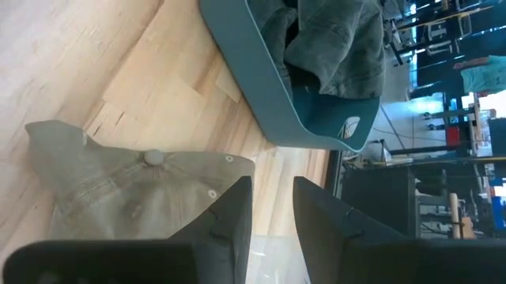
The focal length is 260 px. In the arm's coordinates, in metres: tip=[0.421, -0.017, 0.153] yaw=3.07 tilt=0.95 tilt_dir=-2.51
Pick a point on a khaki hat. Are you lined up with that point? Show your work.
Khaki hat: at (135, 196)
Spot straight below the gripper: (153, 189)
Offset right in the picture ≈ -0.011 m
Offset up in the picture ≈ -0.005 m
Picture right, in the arm's axes = (cos(yaw), sin(yaw)) = (cos(3.07), sin(3.07)) = (-0.997, 0.072)
Picture up, in the arm's axes = (-sin(yaw), cos(yaw)) = (-0.072, -0.997)
Move = offset right × picture right + offset up × picture up = -0.011 × (-0.997, 0.072) + (-0.005) × (-0.072, -0.997) = (0.011, 0.004) m
New position = tip + move = (0.421, -0.017) + (0.011, 0.004) = (0.432, -0.013) m
Length of the move = √(0.011² + 0.004²) = 0.012 m
Lined up (within 0.02 m)? 0.012 < 0.02, so yes
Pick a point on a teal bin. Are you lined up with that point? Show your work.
Teal bin: at (269, 102)
Spot straight below the gripper: (153, 189)
Offset right in the picture ≈ 0.144 m
Offset up in the picture ≈ 0.107 m
Picture right, in the arm's axes = (cos(yaw), sin(yaw)) = (cos(3.07), sin(3.07)) = (-0.997, 0.072)
Picture up, in the arm's axes = (-sin(yaw), cos(yaw)) = (-0.072, -0.997)
Move = offset right × picture right + offset up × picture up = 0.144 × (-0.997, 0.072) + 0.107 × (-0.072, -0.997) = (-0.151, -0.096) m
New position = tip + move = (0.421, -0.017) + (-0.151, -0.096) = (0.270, -0.113) m
Length of the move = √((-0.151)² + (-0.096)²) = 0.179 m
Lined up (within 0.02 m)? 0.179 ≥ 0.02, so no
